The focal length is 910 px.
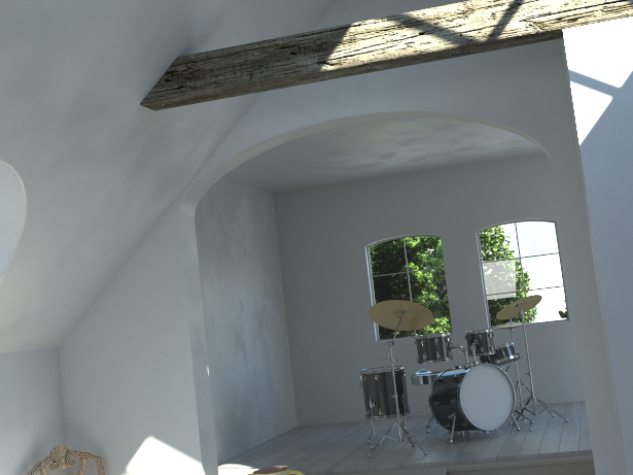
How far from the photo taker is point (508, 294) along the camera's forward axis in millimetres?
10924

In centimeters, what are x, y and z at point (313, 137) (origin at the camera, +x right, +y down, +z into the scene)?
(-3, -92, 840)

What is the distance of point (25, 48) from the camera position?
161 inches

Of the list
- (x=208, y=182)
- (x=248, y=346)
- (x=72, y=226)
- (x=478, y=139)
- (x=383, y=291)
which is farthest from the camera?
(x=383, y=291)

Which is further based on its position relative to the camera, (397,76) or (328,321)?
(328,321)

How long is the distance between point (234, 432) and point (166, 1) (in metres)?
5.82

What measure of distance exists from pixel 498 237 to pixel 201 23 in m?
6.68

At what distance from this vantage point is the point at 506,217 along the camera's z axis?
428 inches

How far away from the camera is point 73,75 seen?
451cm

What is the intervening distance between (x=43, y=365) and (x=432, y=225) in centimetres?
582

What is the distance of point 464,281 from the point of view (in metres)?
11.0

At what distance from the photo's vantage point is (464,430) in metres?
8.80

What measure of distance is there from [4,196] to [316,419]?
7.12 m

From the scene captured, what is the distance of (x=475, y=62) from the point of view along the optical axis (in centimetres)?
591

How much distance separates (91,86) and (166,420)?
265 centimetres

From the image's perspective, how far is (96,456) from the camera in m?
6.43

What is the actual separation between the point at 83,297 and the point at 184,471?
4.52 ft

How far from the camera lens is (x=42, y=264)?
18.4 ft

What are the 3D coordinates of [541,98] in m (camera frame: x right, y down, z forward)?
(1.45, -0.89, 5.77)

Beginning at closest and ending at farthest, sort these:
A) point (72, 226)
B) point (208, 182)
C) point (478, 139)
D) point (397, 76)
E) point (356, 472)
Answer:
1. point (72, 226)
2. point (397, 76)
3. point (208, 182)
4. point (356, 472)
5. point (478, 139)

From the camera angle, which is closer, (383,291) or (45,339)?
(45,339)

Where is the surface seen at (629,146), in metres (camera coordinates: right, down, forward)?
(1.53, -0.44, 4.39)

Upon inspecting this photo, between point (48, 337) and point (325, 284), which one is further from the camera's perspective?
point (325, 284)
